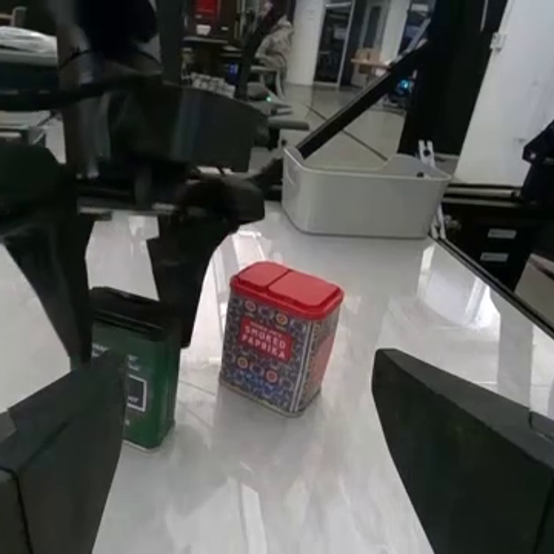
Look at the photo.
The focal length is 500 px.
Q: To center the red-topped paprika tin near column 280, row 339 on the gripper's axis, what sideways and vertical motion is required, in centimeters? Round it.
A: 4 centimeters right / 8 centimeters down.
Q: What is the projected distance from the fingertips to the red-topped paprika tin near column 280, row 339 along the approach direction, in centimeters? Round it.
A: 18 centimeters.
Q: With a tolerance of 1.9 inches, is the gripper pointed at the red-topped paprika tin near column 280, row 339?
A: No.
